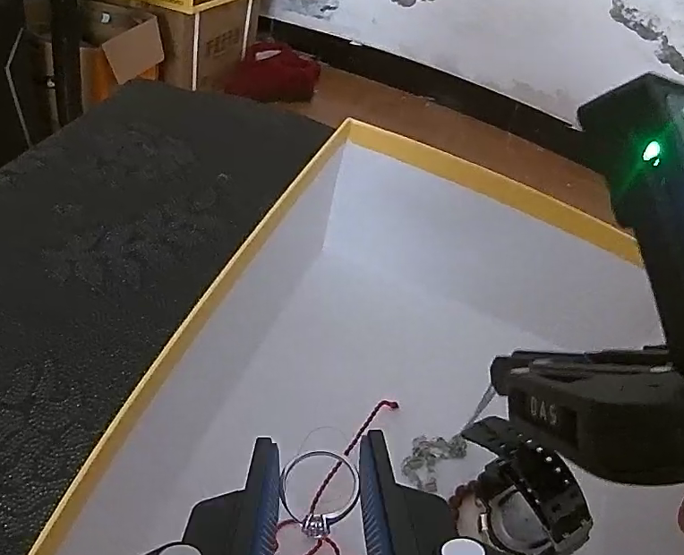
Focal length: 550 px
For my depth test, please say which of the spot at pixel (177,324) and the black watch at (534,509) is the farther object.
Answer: the spot at pixel (177,324)
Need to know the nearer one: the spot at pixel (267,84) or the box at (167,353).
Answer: the box at (167,353)
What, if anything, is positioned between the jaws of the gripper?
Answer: A silver-coloured ring is between the jaws of the gripper.
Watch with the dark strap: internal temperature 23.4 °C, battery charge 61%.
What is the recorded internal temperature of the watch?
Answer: 23.4 °C
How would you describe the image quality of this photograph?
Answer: Slightly soft and grainy
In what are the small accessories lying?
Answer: A white box with a yellow rim
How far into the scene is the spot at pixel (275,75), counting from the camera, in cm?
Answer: 138 centimeters
